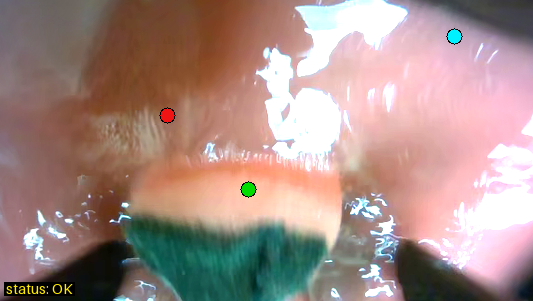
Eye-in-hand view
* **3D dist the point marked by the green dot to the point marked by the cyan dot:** 59 mm.
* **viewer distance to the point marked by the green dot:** 75 mm.
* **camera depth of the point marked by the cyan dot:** 69 mm.
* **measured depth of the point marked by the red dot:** 70 mm.
